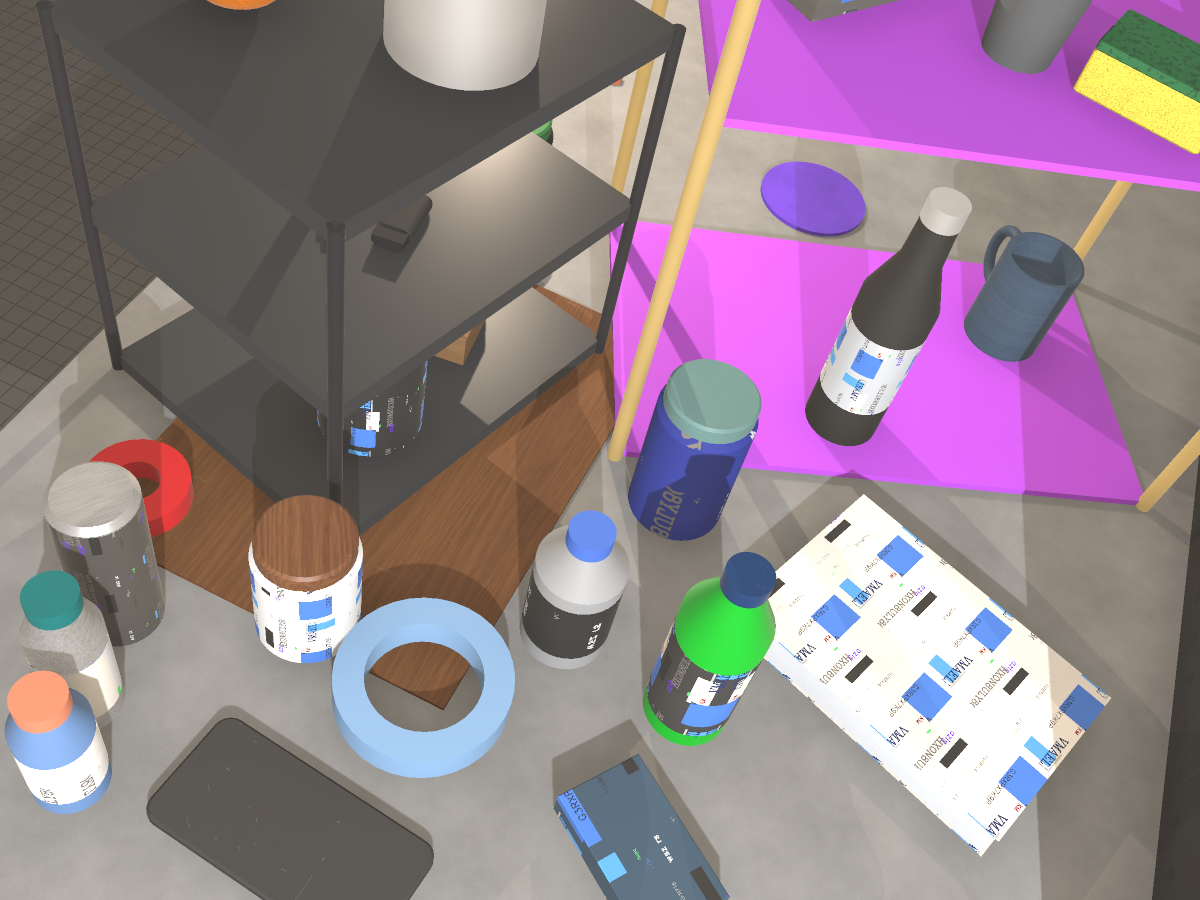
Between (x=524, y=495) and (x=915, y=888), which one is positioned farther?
(x=524, y=495)

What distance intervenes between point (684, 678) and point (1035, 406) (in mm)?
477

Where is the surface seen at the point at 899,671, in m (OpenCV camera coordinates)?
(0.205, 0.152, 0.836)

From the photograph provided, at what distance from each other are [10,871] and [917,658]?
581 millimetres

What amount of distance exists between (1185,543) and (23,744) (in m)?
0.857

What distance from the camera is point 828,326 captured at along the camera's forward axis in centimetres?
106.7

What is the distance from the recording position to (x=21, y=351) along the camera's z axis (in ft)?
6.100

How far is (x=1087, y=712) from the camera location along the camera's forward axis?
841 mm

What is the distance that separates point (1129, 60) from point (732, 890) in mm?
564

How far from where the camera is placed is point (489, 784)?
0.766 meters

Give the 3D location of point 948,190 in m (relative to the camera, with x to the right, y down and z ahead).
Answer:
(0.237, -0.177, 0.831)

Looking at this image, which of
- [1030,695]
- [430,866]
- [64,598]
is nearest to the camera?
[64,598]

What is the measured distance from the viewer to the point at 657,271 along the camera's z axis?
1.073 m

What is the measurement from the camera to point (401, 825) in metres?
0.734

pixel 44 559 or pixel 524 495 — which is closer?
pixel 44 559

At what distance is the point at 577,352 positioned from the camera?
982 mm

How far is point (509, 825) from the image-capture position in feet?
2.467

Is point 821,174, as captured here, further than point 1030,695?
Yes

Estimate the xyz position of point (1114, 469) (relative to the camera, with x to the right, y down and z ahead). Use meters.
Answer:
(0.430, 0.016, 1.020)

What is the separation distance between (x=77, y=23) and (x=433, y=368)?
359mm

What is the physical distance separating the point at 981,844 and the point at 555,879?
278 millimetres

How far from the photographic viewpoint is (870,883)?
769mm

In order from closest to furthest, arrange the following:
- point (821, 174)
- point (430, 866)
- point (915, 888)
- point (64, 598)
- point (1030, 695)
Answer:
1. point (64, 598)
2. point (430, 866)
3. point (915, 888)
4. point (1030, 695)
5. point (821, 174)
